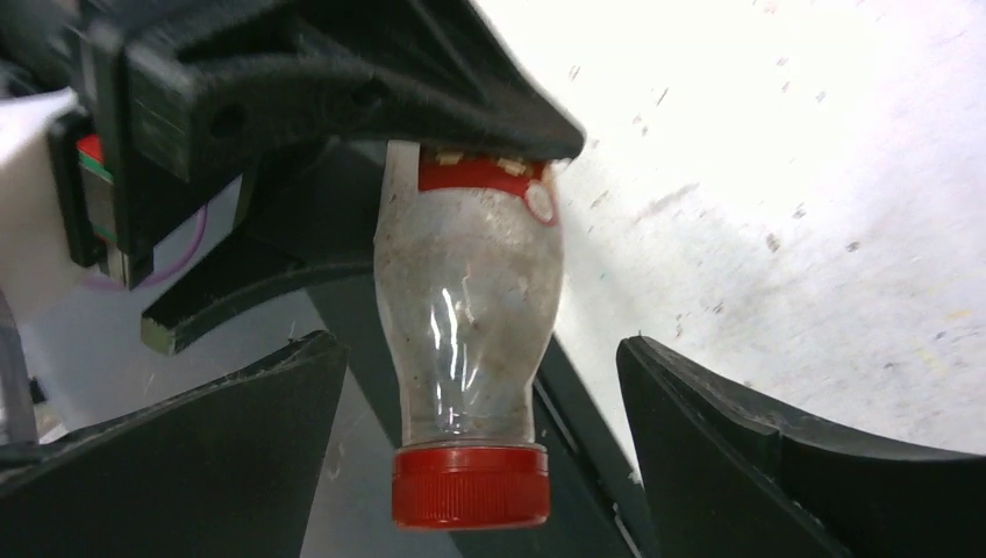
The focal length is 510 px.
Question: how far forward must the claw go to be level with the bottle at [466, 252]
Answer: approx. 11 mm

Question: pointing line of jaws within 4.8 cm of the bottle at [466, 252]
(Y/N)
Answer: Y

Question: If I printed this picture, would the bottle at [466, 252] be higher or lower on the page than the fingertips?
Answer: higher

